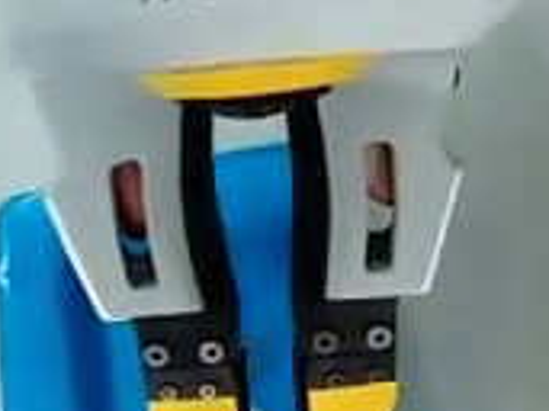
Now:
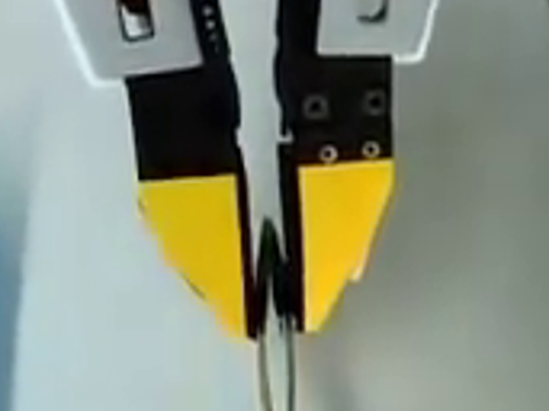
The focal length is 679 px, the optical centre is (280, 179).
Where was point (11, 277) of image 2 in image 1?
hidden
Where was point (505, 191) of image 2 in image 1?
out of view
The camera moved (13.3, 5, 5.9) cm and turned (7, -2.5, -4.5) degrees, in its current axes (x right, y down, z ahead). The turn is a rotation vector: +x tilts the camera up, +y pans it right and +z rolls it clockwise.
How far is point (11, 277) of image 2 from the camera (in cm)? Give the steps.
Same point in image 1: hidden, so can't triangulate
Depth ≈ 19.4 cm
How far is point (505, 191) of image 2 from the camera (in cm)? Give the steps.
Same point in image 1: out of view, so can't triangulate
Depth ≈ 20.3 cm
